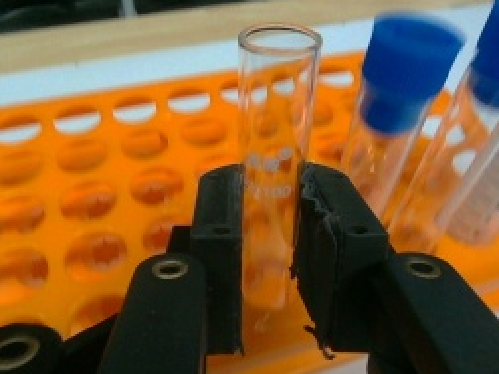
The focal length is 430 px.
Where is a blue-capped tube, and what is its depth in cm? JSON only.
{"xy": [414, 46], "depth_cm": 7.5}
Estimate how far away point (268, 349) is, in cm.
9.5
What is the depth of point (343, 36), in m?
0.317
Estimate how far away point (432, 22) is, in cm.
8.0
